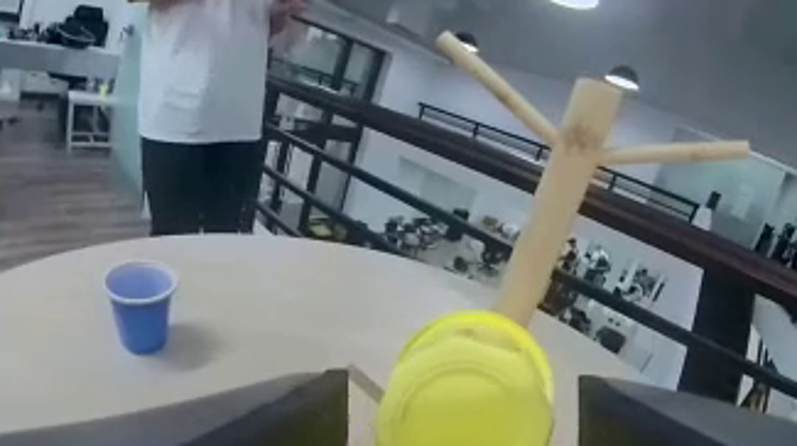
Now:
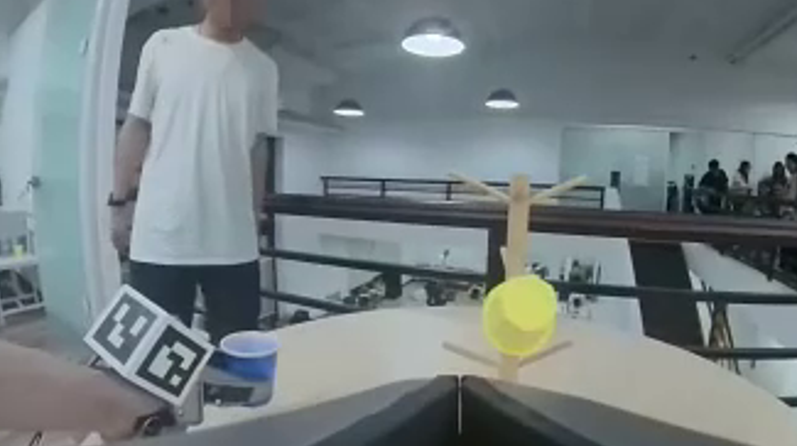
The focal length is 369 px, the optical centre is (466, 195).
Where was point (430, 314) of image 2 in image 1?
[444, 281]
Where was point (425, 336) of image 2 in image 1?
[413, 306]
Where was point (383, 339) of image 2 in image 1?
[362, 290]
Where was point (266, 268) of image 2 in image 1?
[340, 172]
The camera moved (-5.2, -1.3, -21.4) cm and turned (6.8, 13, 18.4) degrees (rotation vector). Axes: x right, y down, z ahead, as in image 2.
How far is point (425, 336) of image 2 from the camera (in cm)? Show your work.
Same point in image 1: (413, 306)
Lens distortion: small
With the camera's turn undone = (413, 306) rotated by (-6.8, -13, -18.4) degrees = (370, 389)
Shift in x = 370 - 425 = -55 px
Pixels from centre = 370 - 466 = -96 px
Depth = (focal length * move right - pixels from centre * move ahead) / shift = (369 * (-5.2) - (-96) * (-21.4)) / (-55) = (-1918.8 - 2054.4) / (-55) = -3973.2 / (-55) = 72.2 cm
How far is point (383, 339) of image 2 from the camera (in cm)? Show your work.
Same point in image 1: (362, 290)
Lens distortion: small
With the camera's turn undone = (362, 290) rotated by (-6.8, -13, -18.4) degrees = (307, 396)
Shift in x = 307 - 383 = -76 px
Pixels from centre = 307 - 466 = -159 px
Depth = (focal length * move right - pixels from centre * move ahead) / shift = (369 * (-5.2) - (-159) * (-21.4)) / (-76) = (-1918.8 - 3402.6) / (-76) = -5321.4 / (-76) = 70.0 cm
